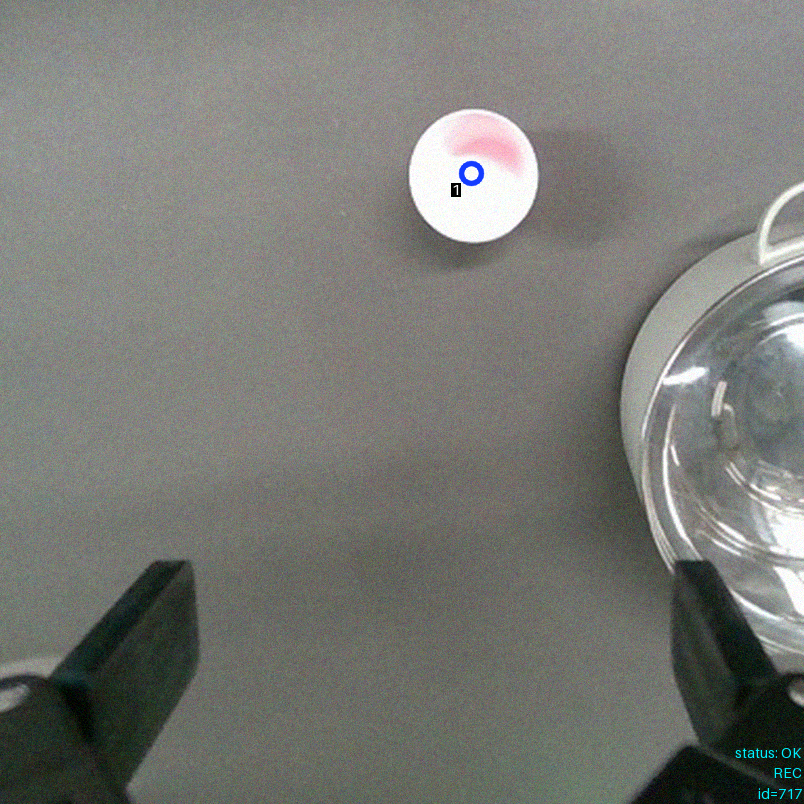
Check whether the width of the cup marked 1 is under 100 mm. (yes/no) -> Yes.
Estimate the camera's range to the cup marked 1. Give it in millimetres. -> 523 mm.
